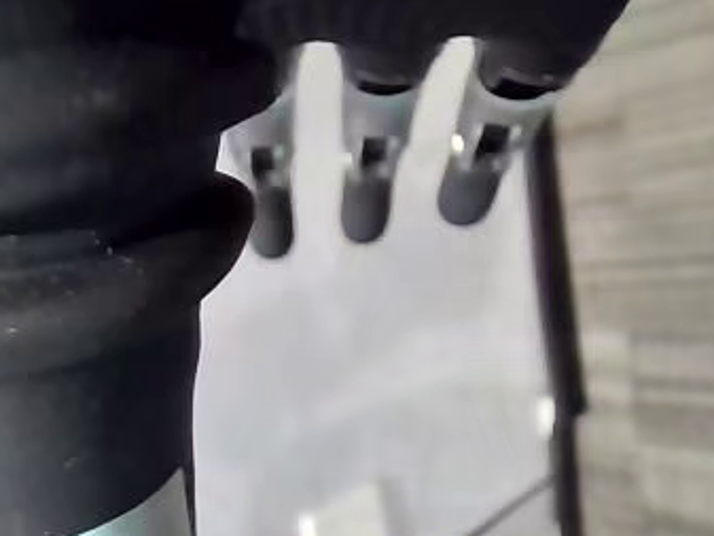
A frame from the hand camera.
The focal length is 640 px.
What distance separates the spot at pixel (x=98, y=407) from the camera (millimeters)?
58

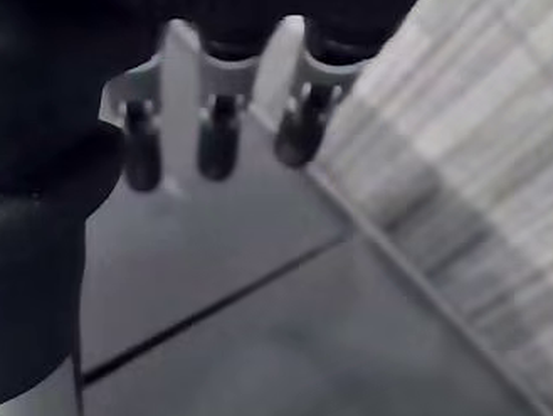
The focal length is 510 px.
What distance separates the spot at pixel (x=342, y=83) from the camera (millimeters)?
145

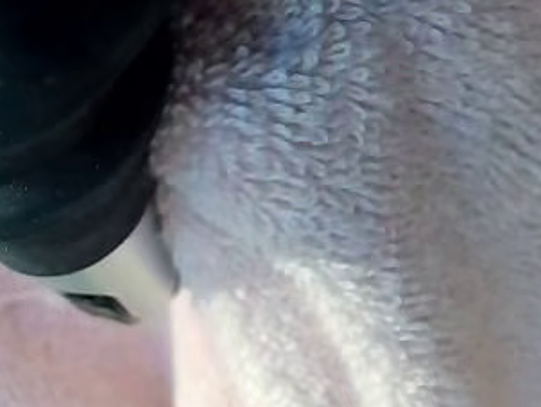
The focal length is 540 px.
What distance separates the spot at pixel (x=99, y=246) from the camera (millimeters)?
65

